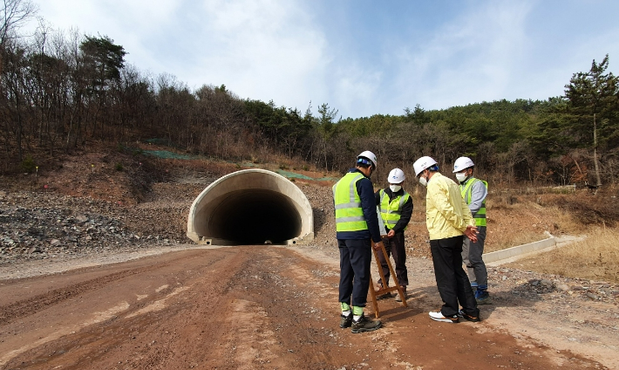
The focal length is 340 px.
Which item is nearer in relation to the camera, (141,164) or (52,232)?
(52,232)

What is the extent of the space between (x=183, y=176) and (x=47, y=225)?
47.3 feet

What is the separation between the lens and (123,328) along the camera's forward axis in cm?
357

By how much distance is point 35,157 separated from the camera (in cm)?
1909

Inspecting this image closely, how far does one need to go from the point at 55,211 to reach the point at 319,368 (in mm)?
13991

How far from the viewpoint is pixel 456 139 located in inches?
1426

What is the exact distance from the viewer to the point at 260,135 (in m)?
40.1

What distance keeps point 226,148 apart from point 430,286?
30.3 metres

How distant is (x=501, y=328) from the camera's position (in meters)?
3.30

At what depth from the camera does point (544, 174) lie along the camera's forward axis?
33.2 m

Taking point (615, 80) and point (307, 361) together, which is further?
point (615, 80)

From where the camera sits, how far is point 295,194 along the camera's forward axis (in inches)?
681

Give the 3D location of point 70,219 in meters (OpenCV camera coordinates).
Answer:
(-8.66, 1.25, 12.41)

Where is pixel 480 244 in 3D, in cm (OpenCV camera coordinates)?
(220, 77, 440)

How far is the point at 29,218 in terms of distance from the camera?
11305 millimetres

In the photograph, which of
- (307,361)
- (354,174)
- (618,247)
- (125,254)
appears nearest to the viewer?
(307,361)

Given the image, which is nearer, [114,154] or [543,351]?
[543,351]

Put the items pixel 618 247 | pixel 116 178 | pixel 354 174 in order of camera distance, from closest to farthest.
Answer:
pixel 354 174 → pixel 618 247 → pixel 116 178

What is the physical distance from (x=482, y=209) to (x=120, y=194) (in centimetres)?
1828

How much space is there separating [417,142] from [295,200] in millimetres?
23990

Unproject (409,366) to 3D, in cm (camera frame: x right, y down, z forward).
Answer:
(75, 135, 257)

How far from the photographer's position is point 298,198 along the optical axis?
17234 millimetres

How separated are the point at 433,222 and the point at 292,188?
13793 mm
